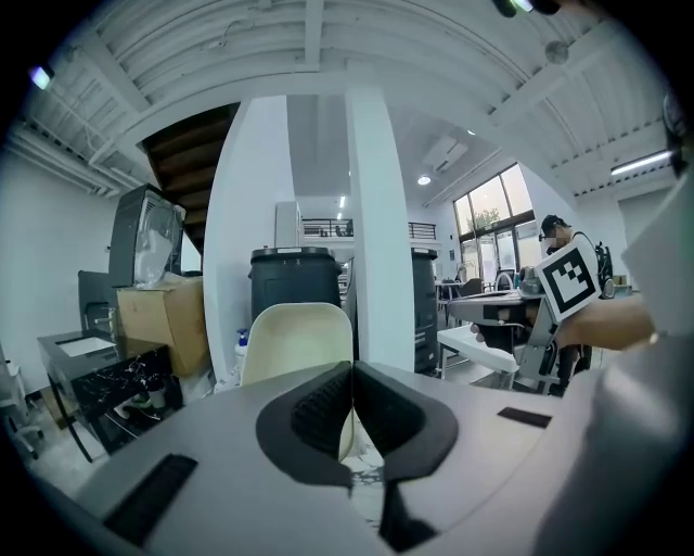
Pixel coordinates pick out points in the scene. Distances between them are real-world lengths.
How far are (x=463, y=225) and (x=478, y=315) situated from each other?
23.972 feet

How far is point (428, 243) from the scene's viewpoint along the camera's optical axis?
5.724m

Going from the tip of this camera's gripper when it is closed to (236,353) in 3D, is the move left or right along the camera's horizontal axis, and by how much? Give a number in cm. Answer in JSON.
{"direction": "left", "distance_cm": 40.1}

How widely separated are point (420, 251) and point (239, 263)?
4.046 feet

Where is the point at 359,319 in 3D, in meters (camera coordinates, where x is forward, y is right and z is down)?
(0.786, 0.050, 0.200)

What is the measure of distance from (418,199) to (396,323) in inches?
259.53

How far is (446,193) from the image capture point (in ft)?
17.726

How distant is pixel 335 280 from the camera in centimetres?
103.0

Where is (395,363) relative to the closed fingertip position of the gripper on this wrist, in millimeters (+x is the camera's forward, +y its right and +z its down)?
(546, 193, 315)

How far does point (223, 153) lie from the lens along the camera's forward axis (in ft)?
2.567

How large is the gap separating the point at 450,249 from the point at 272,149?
655.5 centimetres

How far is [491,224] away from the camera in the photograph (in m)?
4.410

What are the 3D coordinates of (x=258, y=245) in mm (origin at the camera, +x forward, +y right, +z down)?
(1367, -827, -302)

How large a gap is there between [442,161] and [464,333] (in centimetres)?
583.5

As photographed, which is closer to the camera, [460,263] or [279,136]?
[279,136]

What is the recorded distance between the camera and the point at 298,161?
4.123 m

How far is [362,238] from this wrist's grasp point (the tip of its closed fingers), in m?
0.611

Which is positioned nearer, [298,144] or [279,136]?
[279,136]

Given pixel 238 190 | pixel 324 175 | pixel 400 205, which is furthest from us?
pixel 324 175

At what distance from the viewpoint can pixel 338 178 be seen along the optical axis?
4.989 meters

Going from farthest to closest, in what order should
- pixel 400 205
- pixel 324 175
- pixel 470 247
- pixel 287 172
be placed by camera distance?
pixel 470 247 → pixel 324 175 → pixel 287 172 → pixel 400 205

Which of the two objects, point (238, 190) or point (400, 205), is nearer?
point (400, 205)

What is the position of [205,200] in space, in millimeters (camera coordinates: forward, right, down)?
(1583, -1848, -1013)

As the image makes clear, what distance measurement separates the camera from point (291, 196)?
2.914 m

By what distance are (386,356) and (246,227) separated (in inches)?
50.76

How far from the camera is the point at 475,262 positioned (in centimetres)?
515.0

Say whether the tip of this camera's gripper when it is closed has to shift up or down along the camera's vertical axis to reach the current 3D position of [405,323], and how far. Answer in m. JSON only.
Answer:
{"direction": "down", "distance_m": 0.136}
